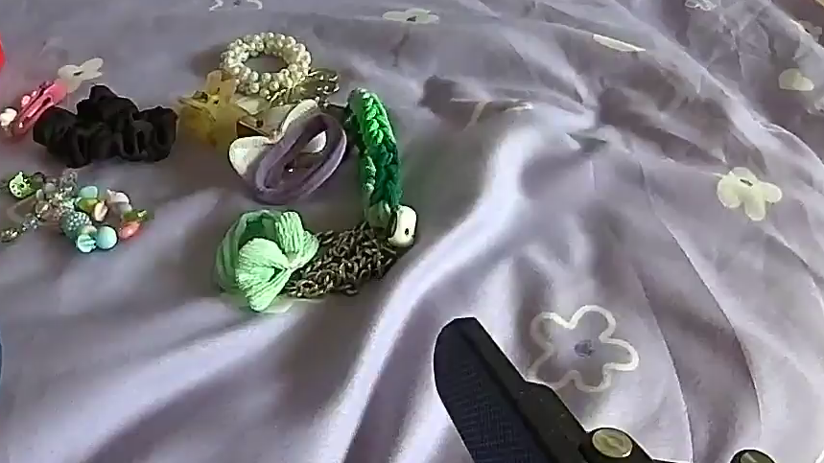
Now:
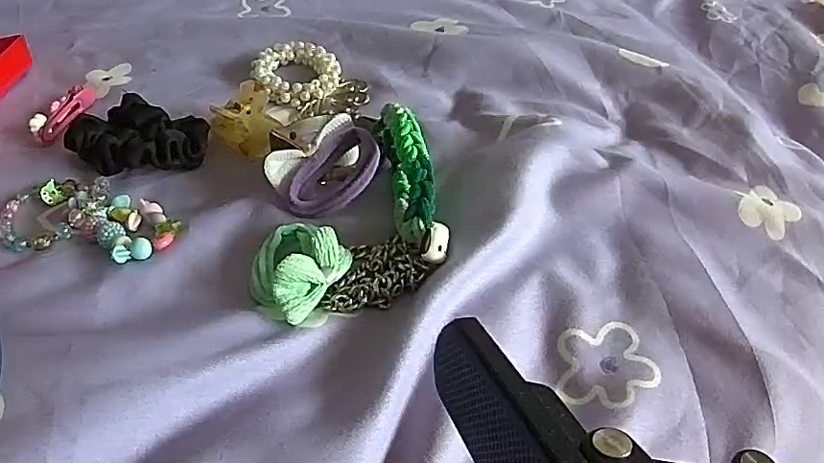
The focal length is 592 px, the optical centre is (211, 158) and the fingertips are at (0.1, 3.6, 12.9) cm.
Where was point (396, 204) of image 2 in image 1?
[363, 189]
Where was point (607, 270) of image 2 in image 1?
[581, 254]
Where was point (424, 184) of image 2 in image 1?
[390, 168]
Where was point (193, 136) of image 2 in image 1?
[160, 127]
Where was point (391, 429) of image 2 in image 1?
[357, 416]
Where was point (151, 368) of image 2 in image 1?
[112, 357]
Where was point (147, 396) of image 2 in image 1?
[108, 385]
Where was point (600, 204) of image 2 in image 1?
[574, 188]
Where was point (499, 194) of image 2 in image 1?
[468, 178]
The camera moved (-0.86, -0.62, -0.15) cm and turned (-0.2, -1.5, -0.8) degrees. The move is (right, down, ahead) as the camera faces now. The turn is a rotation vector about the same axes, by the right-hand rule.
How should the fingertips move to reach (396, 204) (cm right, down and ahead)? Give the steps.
Same point in image 1: (363, 189)
Lens distortion: too large to triangulate
Depth: about 24.7 cm
Right of the camera: about 8.0 cm
Down from the camera: about 2.0 cm
From the fingertips = (right, down, depth) - fingertips = (8.0, 2.0, 24.7) - (0.1, 3.6, 12.9) = (7.9, -1.6, 11.8) cm
Between the fingers? no
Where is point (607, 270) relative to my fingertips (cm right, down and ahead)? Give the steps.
Same point in image 1: (581, 254)
Lens distortion: too large to triangulate
Depth: about 20.2 cm
Right of the camera: about 16.4 cm
Down from the camera: about 4.7 cm
From the fingertips = (right, down, depth) - fingertips = (16.4, 4.7, 20.2) - (0.1, 3.6, 12.9) = (16.3, 1.1, 7.3) cm
Between the fingers? no
